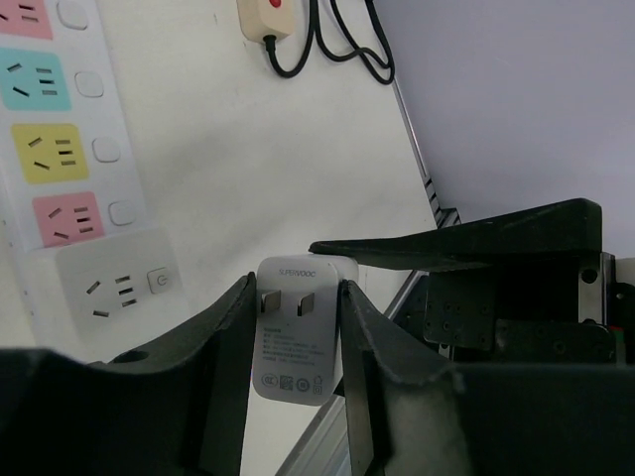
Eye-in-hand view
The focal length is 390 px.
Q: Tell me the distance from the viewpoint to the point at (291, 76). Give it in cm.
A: 42.3 cm
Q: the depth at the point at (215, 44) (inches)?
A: 14.0 in
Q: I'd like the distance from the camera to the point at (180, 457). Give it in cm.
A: 7.0 cm
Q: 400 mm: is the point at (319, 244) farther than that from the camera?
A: no
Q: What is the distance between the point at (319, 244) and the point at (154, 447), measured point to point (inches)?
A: 5.5 in
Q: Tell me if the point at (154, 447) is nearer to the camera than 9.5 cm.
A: yes
